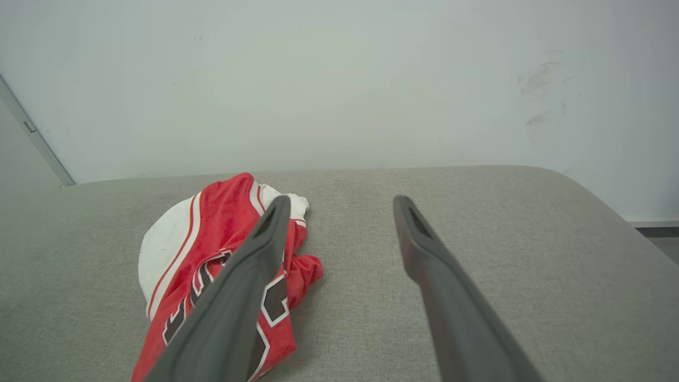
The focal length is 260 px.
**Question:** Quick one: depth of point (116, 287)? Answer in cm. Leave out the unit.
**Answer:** 28.4

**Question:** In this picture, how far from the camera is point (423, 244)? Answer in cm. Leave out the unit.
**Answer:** 8.2

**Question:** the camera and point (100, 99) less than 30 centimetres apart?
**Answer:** No.

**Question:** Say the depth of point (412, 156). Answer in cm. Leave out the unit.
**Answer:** 65.7

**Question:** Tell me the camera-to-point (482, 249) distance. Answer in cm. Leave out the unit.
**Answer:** 29.0

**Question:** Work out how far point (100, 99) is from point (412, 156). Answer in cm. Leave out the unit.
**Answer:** 85.0

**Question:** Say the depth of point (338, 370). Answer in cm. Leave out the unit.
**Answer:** 20.3

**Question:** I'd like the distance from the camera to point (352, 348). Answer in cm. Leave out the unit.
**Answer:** 21.5

